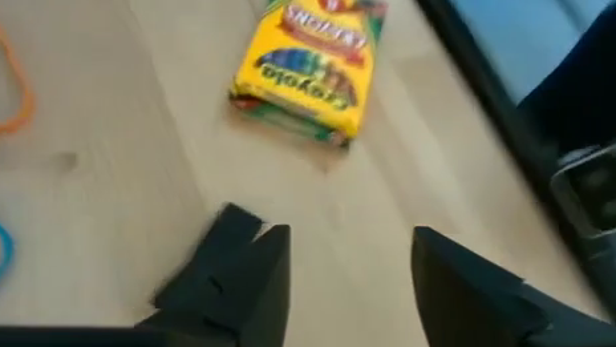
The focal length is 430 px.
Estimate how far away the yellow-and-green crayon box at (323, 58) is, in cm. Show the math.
True span: about 7.0 cm
Edge pixels: (255, 34), (371, 76)
Span in pixels = sqrt((371 - 255)^2 + (76 - 34)^2) = 123 px
Depth = focal length * true span / span in pixels = 430 * 7.0 / 123 = 24.5 cm
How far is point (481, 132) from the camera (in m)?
0.274
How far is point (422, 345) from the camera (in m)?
0.207
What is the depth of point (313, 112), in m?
0.230
